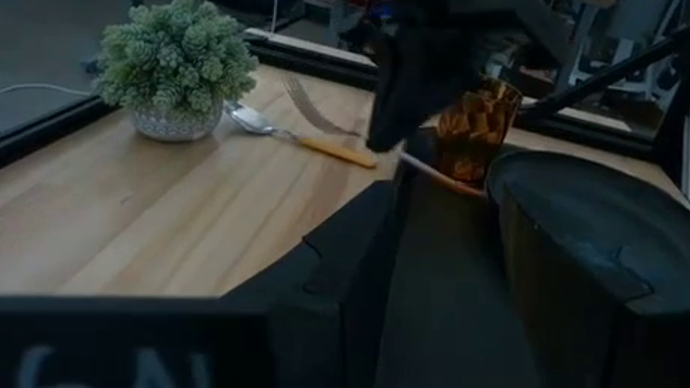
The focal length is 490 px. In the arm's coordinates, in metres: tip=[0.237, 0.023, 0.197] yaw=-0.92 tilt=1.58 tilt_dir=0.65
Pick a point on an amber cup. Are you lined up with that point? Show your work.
Amber cup: at (475, 122)
Spot straight below the gripper: below the picture
Error right in the picture ≈ 0.082 m
Error up in the picture ≈ 0.399 m
Picture right, in the arm's axes = (cos(yaw), sin(yaw)) = (cos(-0.92), sin(-0.92)) = (0.606, -0.796)
Picture up, in the arm's axes = (-sin(yaw), cos(yaw)) = (0.796, 0.606)
Move = error right × picture right + error up × picture up = 0.082 × (0.606, -0.796) + 0.399 × (0.796, 0.606) = (0.367, 0.177) m
Target = tip + move = (0.237, 0.023) + (0.367, 0.177) = (0.604, 0.200) m
Distance to move = √(0.367² + 0.177²) = 0.407 m
Lined up (within 0.02 m)? 0.407 ≥ 0.02, so no
